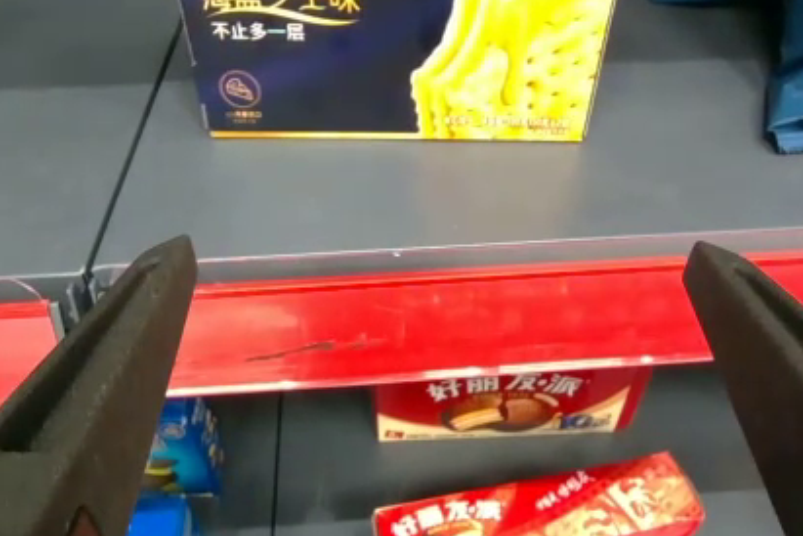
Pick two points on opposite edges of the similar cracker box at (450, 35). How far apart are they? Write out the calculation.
Real span ≈ 15.4 cm
Opposite edges: (186, 35), (606, 35)
Span in the image = 606 - 186 = 420 px
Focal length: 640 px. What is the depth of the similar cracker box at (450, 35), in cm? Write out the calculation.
Depth = focal length × real span / span in the image = 640 × 15.4 / 420 = 23.5 cm
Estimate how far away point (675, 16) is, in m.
0.355
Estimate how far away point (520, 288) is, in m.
0.219
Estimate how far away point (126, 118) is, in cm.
28.5
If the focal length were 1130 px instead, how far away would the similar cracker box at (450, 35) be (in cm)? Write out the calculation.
Depth = focal length × real span / span in the image = 1130 × 15.4 / 420 = 41.4 cm
